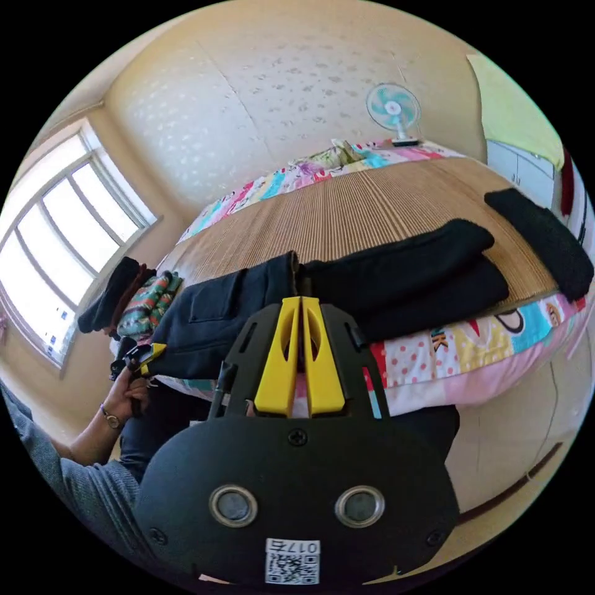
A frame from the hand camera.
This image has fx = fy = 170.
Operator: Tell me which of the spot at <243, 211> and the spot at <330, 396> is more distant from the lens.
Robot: the spot at <243, 211>
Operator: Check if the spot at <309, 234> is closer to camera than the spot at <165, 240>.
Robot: yes
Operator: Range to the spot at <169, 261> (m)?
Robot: 0.839 meters
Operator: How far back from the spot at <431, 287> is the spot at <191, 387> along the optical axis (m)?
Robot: 0.104 meters
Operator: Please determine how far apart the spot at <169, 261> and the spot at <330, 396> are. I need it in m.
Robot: 1.129 meters
